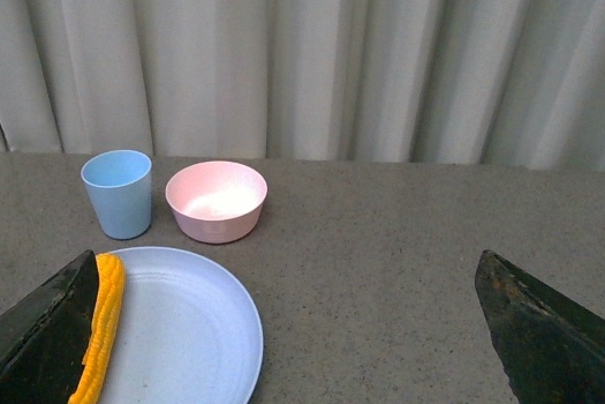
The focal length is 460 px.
Could you tell me the width of the cup @ (115, 176)? about 6.6 centimetres
Determine the length of the cup @ (115, 176). about 10.2 centimetres
